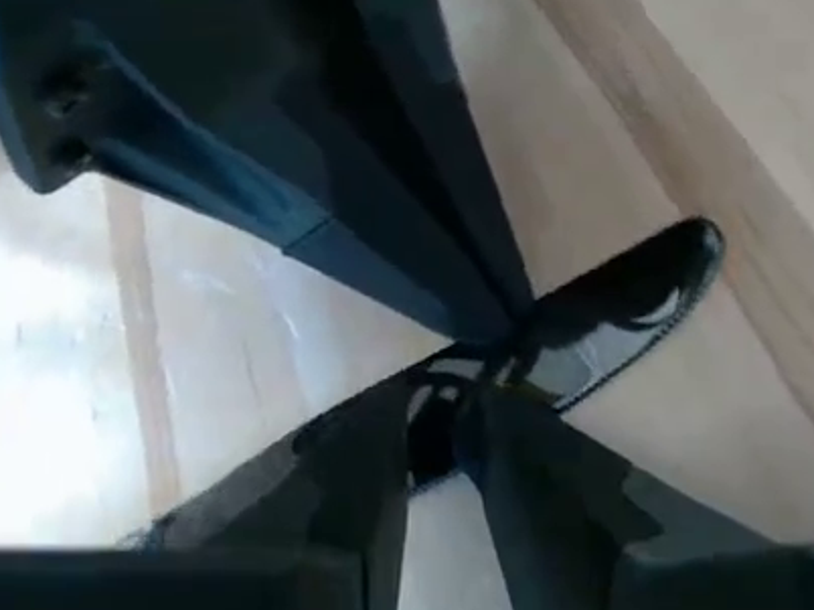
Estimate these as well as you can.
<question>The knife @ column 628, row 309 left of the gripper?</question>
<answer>no</answer>
